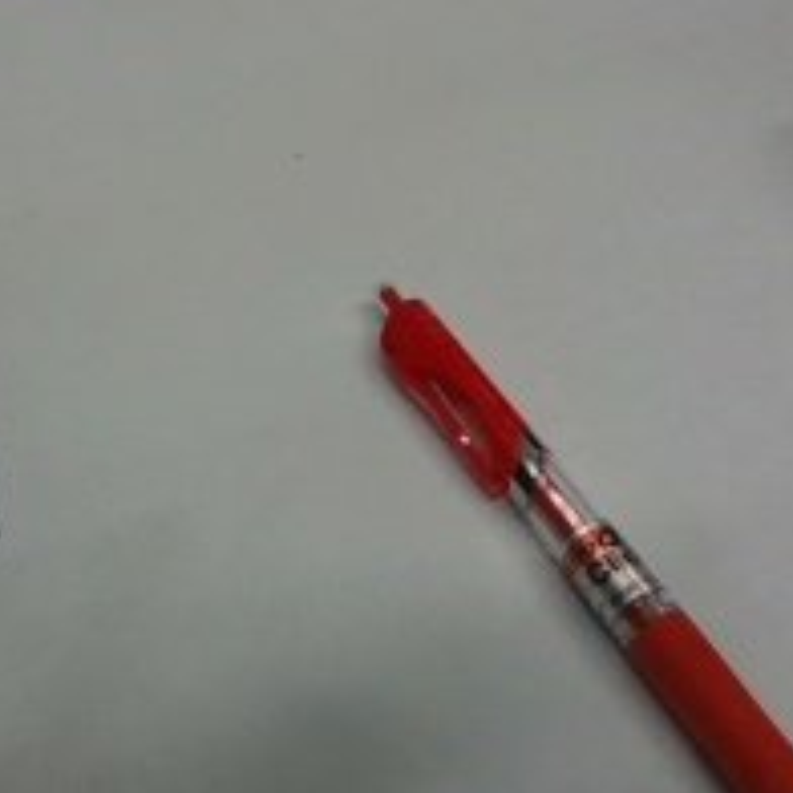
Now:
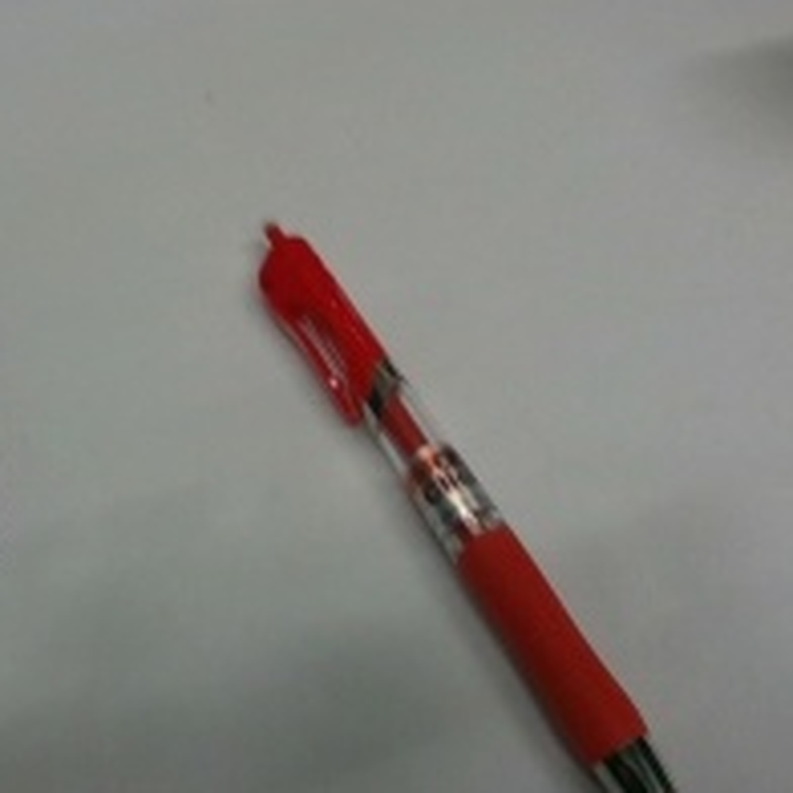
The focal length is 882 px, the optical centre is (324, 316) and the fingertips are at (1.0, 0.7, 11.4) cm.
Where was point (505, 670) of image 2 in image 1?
[667, 731]
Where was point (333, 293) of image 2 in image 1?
[464, 361]
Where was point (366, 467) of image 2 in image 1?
[512, 541]
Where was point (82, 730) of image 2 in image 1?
out of view
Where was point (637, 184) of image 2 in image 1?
[739, 252]
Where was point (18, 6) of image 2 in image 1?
[92, 58]
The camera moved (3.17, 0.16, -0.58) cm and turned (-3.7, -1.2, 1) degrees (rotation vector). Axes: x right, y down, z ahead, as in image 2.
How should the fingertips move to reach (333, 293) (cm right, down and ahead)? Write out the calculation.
Match in image 1: (464, 361)
Lens distortion: small
With the camera's turn undone = (464, 361) rotated by (3.7, 1.2, -1) degrees = (483, 301)
Disparity in x = 483 − 333 = 150 px
Pixels from centre = 483 − 324 = 159 px
Depth = (focal length × move right − pixels from centre × move ahead) ÷ disparity = (882 × 3.17 − 159 × (-0.58)) ÷ 150 = (2795.94 − (-92.22)) ÷ 150 = 2888.16 ÷ 150 = 19.3 cm
Right of the camera = (x − centre x) × depth ÷ focal length = (333 − 324) × 19.3 ÷ 882 = 0.2 cm
Down from the camera = (y − centre y) × depth ÷ focal length = (293 − 316) × 19.3 ÷ 882 = -0.5 cm
From the fingertips = (right, down, depth) − fingertips = (0.2, -0.5, 19.3) − (1.0, 0.7, 11.4) = (-0.8, -1.2, 7.9) cm
Would the fingertips close on that exact spot? no
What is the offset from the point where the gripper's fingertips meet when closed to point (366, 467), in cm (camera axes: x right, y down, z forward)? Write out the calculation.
Match in image 1: (512, 541)
Lens distortion: small
With the camera's turn undone = (512, 541) rotated by (3.7, 1.2, -1) degrees = (532, 479)
Disparity in x = 532 − 366 = 166 px
Pixels from centre = 532 − 324 = 208 px
Depth = (focal length × move right − pixels from centre × move ahead) ÷ disparity = (882 × 3.17 − 208 × (-0.58)) ÷ 166 = (2795.94 − (-120.64)) ÷ 166 = 2916.58 ÷ 166 = 17.6 cm
Right of the camera = (x − centre x) × depth ÷ focal length = (366 − 324) × 17.6 ÷ 882 = 0.8 cm
Down from the camera = (y − centre y) × depth ÷ focal length = (467 − 316) × 17.6 ÷ 882 = 3.0 cm
From the fingertips = (right, down, depth) − fingertips = (0.8, 3.0, 17.6) − (1.0, 0.7, 11.4) = (-0.2, 2.3, 6.2) cm
Would the fingertips close on that exact spot? no
